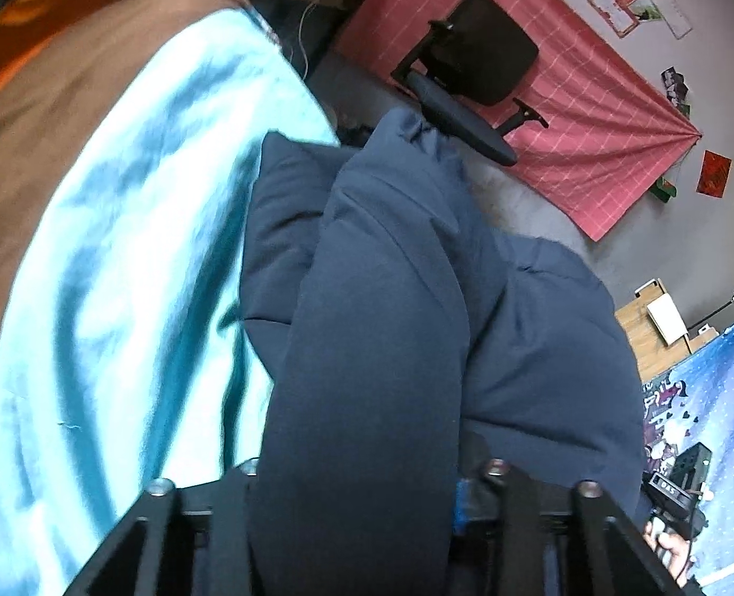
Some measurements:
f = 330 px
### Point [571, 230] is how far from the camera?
6.0 ft

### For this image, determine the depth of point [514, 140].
4.9 ft

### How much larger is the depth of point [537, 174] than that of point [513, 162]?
1.6 ft

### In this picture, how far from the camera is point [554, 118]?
4.4 ft

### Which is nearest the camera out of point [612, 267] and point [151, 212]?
point [151, 212]

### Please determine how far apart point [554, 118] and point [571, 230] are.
2.6 ft

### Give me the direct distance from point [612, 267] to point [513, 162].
4.9 ft

